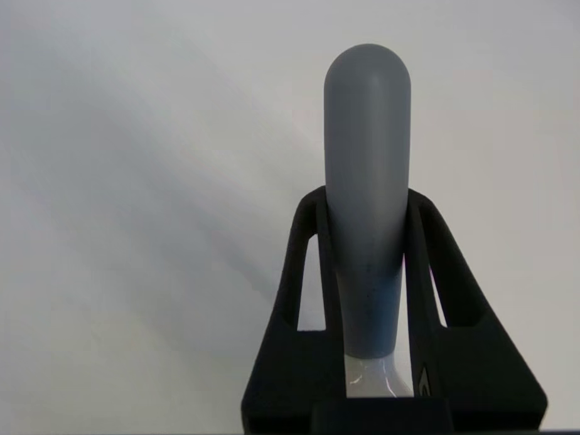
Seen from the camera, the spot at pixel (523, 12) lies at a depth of 23.5 centimeters.
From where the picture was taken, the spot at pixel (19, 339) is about 21.4 centimeters away.
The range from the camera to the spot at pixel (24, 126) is 22.0 centimeters.
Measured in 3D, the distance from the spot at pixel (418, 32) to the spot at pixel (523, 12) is 7.1 centimeters.
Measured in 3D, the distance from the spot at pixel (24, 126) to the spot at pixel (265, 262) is 13.8 centimeters.
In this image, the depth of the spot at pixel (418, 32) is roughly 23.1 centimeters.
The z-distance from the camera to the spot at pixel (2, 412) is 21.2 centimeters.
